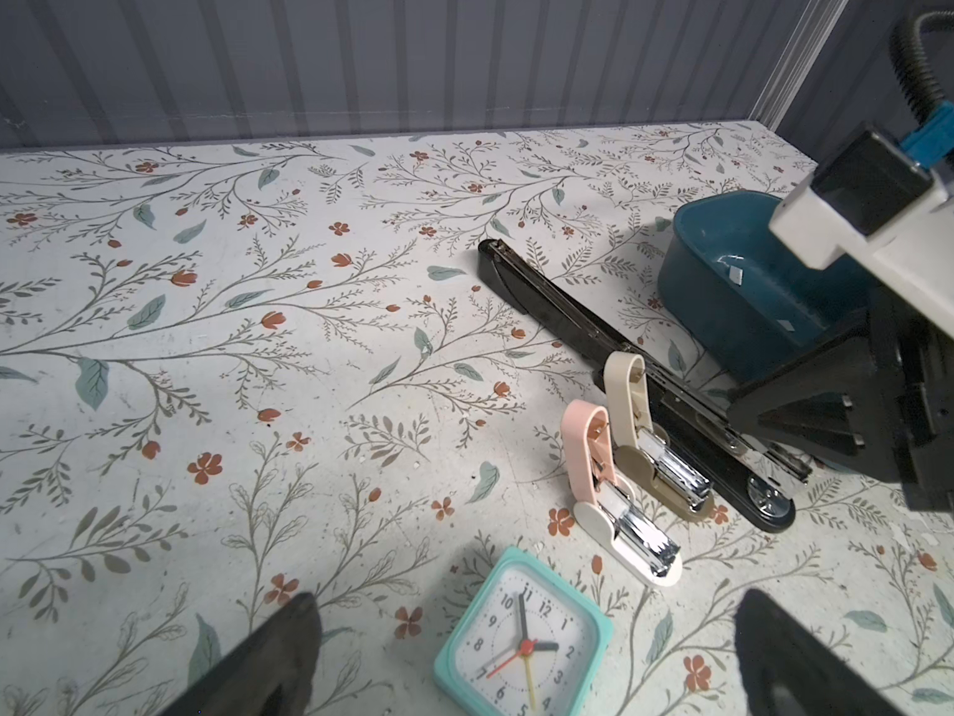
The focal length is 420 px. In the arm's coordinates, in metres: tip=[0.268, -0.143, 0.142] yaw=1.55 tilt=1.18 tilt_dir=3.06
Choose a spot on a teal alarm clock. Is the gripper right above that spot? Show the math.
Teal alarm clock: at (523, 650)
Spot straight below the gripper: (483, 684)
Error right in the picture ≈ 0.017 m
Error up in the picture ≈ 0.011 m
Picture right, in the arm's axes = (cos(yaw), sin(yaw)) = (cos(1.55), sin(1.55)) = (0.021, 1.000)
Picture up, in the arm's axes = (-sin(yaw), cos(yaw)) = (-1.000, 0.021)
Move = error right × picture right + error up × picture up = 0.017 × (0.021, 1.000) + 0.011 × (-1.000, 0.021) = (-0.011, 0.017) m
New position = tip + move = (0.268, -0.143) + (-0.011, 0.017) = (0.257, -0.126) m
Length of the move = √((-0.011)² + 0.017²) = 0.02025 m
Lined up (within 0.02 m)? 0.02025 ≥ 0.02, so no
